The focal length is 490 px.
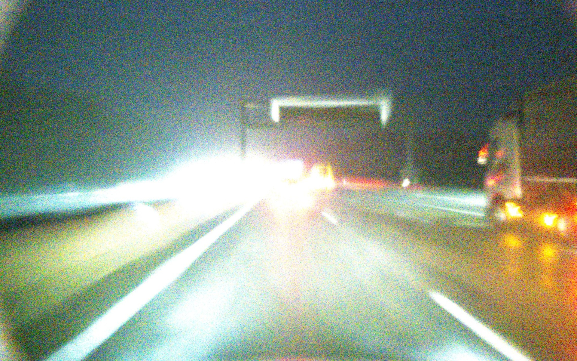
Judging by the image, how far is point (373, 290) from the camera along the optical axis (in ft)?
22.0

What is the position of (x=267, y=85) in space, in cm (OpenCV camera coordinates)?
(-291, -973, 5376)

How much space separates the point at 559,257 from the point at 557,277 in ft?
7.59

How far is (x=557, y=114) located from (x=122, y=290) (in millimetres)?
11320

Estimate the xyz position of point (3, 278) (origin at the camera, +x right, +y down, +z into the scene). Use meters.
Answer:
(-3.02, 1.00, 5.06)

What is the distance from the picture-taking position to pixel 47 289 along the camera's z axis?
5745mm

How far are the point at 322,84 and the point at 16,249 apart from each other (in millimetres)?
50164

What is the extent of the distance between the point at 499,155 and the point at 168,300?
12.5 metres

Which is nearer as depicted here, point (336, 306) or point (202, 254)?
point (336, 306)

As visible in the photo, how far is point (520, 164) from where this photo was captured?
14.6 metres

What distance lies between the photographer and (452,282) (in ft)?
23.1

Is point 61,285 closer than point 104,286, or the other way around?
point 61,285

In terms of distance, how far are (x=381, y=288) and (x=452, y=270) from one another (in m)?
2.17

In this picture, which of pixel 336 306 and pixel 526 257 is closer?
pixel 336 306

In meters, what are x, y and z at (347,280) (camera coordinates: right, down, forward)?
(0.83, 1.50, 7.39)

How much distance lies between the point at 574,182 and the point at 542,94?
11.0ft

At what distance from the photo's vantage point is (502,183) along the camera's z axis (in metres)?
15.5

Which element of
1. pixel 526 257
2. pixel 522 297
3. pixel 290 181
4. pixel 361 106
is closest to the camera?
pixel 522 297

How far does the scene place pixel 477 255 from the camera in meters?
9.85

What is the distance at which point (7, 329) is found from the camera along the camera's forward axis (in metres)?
4.77

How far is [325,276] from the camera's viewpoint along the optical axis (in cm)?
771

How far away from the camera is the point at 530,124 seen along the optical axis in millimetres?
14059

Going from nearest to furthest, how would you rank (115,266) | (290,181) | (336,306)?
(336,306) < (115,266) < (290,181)
